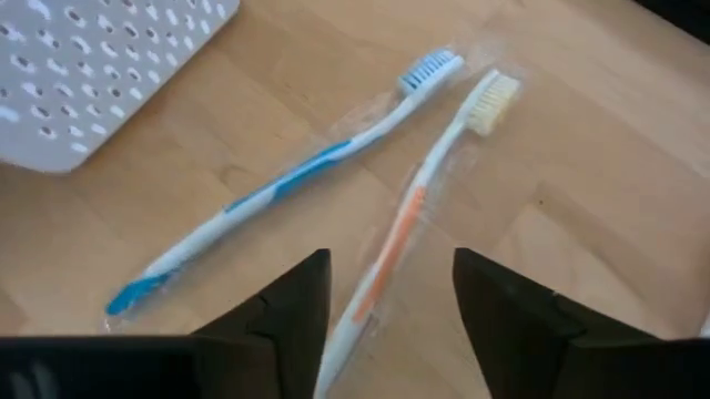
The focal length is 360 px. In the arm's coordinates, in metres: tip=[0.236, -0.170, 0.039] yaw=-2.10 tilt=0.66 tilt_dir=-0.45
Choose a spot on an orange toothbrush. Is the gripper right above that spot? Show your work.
Orange toothbrush: pixel (416, 211)
Spot straight below the gripper: (387, 274)
Error right in the image ≈ 0.012 m
Error up in the image ≈ 0.027 m
Image right, in the arm's axes = (cos(yaw), sin(yaw)) = (cos(-2.10), sin(-2.10)) = (-0.505, -0.863)
Image up, in the arm's axes = (-sin(yaw), cos(yaw)) = (0.863, -0.505)
Move = error right · image right + error up · image up = 0.012 · (-0.505, -0.863) + 0.027 · (0.863, -0.505) = (0.017, -0.024) m
Goal = tip + move = (0.236, -0.170) + (0.017, -0.024) = (0.253, -0.194) m
Distance to move = √(0.017² + (-0.024)²) = 0.029 m
Lined up (within 0.02 m)? 0.029 ≥ 0.02, so no
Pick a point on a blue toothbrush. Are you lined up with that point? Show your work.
Blue toothbrush: pixel (290, 183)
Spot straight below the gripper: (387, 274)
Error right in the image ≈ -0.042 m
Error up in the image ≈ 0.039 m
Image right, in the arm's axes = (cos(yaw), sin(yaw)) = (cos(-2.10), sin(-2.10)) = (-0.505, -0.863)
Image up, in the arm's axes = (-sin(yaw), cos(yaw)) = (0.863, -0.505)
Move = error right · image right + error up · image up = -0.042 · (-0.505, -0.863) + 0.039 · (0.863, -0.505) = (0.055, 0.017) m
Goal = tip + move = (0.236, -0.170) + (0.055, 0.017) = (0.291, -0.153) m
Distance to move = √(0.055² + 0.017²) = 0.058 m
Lined up (within 0.02 m)? 0.058 ≥ 0.02, so no
